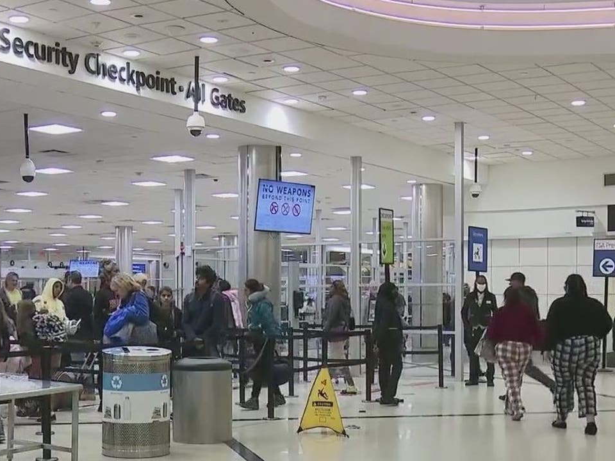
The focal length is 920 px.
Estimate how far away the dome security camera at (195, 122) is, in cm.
984.4
